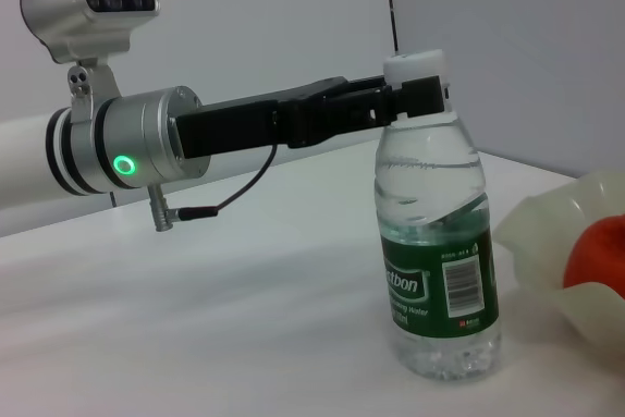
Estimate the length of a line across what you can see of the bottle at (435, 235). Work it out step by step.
Physical size: about 17.9 cm
Edges: (412, 55), (455, 379)
Size in the image = sqrt((455 - 412)^2 + (379 - 55)^2) = 327 px
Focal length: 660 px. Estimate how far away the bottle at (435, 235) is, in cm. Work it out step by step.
Distance = focal length * physical size / size in the image = 660 * 17.9 / 327 = 36.1 cm
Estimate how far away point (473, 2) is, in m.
0.735
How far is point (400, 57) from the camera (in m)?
0.341
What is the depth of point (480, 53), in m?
0.745
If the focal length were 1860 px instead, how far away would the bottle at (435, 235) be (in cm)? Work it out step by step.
Distance = focal length * physical size / size in the image = 1860 * 17.9 / 327 = 101.8 cm
